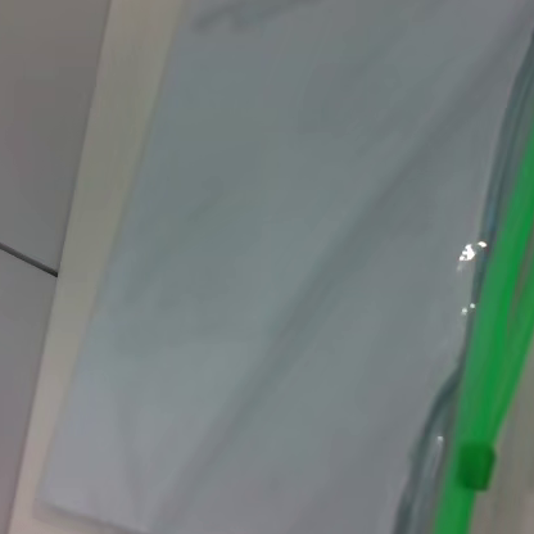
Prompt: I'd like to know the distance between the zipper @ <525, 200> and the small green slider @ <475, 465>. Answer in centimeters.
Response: Best guess: 9.5cm.

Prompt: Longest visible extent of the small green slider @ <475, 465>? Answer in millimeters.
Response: Approximately 15mm.

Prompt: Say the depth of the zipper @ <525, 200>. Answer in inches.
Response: Roughly 11.0in.

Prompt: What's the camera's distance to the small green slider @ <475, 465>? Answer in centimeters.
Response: It's 25.7cm away.

